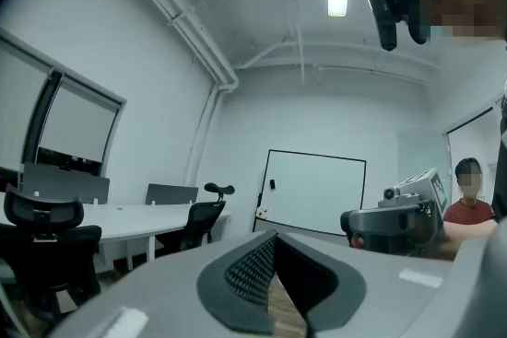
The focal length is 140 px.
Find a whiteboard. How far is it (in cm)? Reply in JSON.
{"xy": [316, 189], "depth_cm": 157.0}
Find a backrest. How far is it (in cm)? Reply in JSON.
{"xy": [204, 215], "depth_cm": 125.9}
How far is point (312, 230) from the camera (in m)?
1.49
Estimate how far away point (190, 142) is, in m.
1.89
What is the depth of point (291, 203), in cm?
160.1
